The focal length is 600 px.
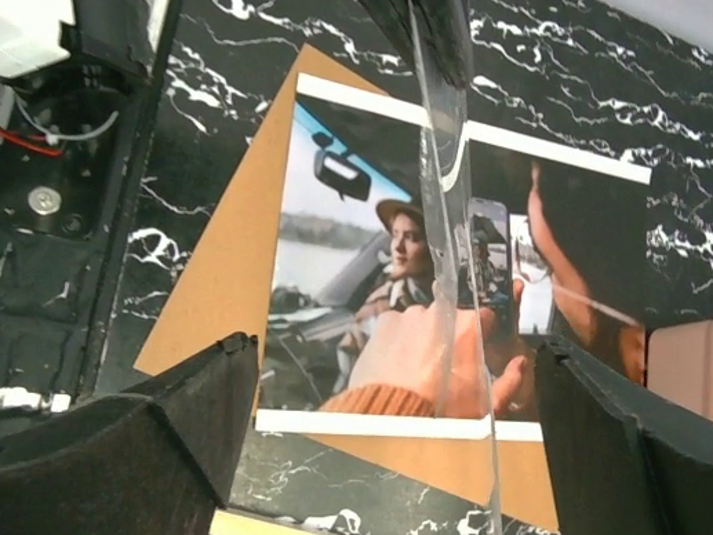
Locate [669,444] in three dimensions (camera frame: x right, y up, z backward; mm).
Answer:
(40, -23, -72)

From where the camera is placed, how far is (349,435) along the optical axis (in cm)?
49.6

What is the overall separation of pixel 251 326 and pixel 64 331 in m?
0.130

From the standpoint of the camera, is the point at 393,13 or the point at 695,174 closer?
the point at 393,13

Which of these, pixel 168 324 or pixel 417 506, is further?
pixel 417 506

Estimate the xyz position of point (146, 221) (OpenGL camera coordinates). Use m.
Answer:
(-0.158, 0.035, -0.475)

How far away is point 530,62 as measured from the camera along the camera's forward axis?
0.609 meters

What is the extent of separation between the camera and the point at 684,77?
680 millimetres

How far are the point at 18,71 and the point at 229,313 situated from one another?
21.5cm

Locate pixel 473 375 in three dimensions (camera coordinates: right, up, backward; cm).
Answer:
(10.8, -9.9, -53.8)

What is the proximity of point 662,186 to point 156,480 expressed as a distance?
2.231 feet

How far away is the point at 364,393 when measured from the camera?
505 millimetres

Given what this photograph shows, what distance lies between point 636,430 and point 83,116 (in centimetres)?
41.7

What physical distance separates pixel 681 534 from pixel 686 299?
0.664 metres

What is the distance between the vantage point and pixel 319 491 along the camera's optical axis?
0.487 m

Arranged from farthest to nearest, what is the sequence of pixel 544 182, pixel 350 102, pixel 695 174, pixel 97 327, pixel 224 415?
1. pixel 695 174
2. pixel 544 182
3. pixel 350 102
4. pixel 97 327
5. pixel 224 415

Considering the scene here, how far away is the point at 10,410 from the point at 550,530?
0.458 metres

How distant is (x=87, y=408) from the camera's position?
9.8cm

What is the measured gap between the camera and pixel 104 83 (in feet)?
1.195

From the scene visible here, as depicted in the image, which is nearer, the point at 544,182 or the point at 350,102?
the point at 350,102

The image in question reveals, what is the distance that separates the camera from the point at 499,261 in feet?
1.850

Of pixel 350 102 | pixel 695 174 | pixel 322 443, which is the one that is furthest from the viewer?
pixel 695 174

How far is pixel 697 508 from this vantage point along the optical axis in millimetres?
60
